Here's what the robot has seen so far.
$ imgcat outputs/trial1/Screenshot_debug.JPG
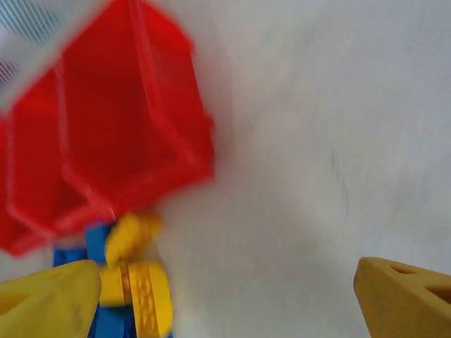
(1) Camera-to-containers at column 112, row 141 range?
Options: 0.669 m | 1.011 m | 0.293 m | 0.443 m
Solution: 0.293 m
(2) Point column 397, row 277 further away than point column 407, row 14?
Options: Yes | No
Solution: No
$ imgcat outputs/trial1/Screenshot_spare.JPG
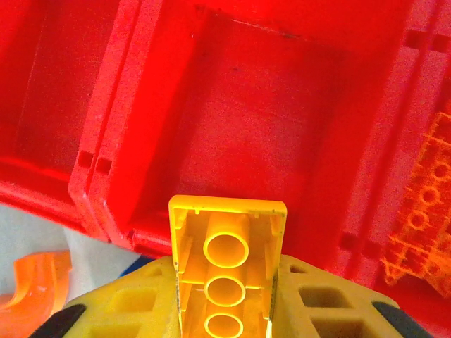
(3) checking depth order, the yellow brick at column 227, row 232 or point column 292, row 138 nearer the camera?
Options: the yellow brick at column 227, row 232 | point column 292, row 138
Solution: the yellow brick at column 227, row 232
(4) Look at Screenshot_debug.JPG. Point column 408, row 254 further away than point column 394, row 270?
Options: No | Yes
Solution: Yes
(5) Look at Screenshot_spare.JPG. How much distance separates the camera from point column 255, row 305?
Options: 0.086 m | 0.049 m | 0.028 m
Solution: 0.086 m
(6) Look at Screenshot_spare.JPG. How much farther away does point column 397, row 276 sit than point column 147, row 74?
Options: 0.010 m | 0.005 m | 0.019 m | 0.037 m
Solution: 0.037 m
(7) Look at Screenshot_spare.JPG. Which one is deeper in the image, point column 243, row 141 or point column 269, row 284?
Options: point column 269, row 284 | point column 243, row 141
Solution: point column 243, row 141
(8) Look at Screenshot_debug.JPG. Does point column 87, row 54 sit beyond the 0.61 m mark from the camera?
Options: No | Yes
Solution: No
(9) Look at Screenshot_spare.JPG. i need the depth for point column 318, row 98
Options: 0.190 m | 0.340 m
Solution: 0.190 m
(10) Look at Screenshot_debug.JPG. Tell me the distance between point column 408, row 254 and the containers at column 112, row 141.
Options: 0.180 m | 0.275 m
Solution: 0.275 m
